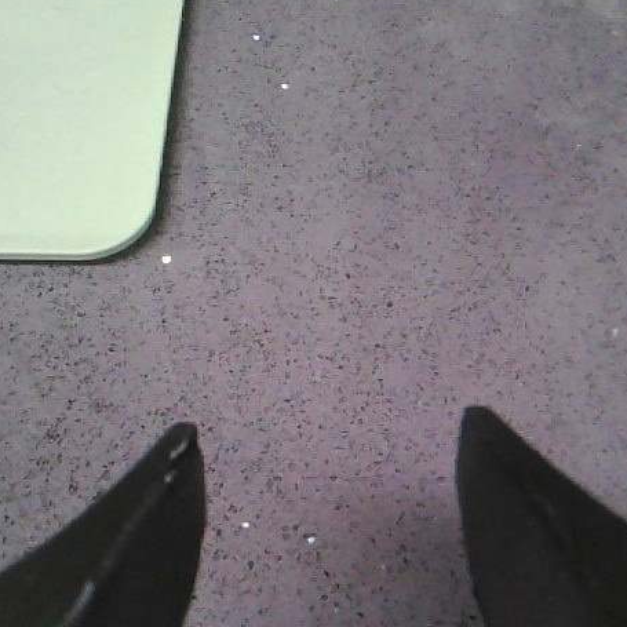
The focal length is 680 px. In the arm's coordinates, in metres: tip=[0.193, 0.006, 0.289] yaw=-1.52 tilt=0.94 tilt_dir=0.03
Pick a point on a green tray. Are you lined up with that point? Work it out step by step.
Green tray: pixel (29, 72)
Spot straight below the gripper: (335, 614)
Error right in the picture ≈ -0.178 m
Error up in the picture ≈ 0.298 m
Picture right, in the arm's axes = (cos(yaw), sin(yaw)) = (cos(-1.52), sin(-1.52)) = (0.051, -0.999)
Picture up, in the arm's axes = (-sin(yaw), cos(yaw)) = (0.999, 0.051)
Move = error right · picture right + error up · picture up = -0.178 · (0.051, -0.999) + 0.298 · (0.999, 0.051) = (0.289, 0.193) m
New position = tip + move = (0.193, 0.006) + (0.289, 0.193) = (0.482, 0.199) m
Distance to move = √(0.289² + 0.193²) = 0.348 m
Lined up (within 0.02 m)? 0.348 ≥ 0.02, so no
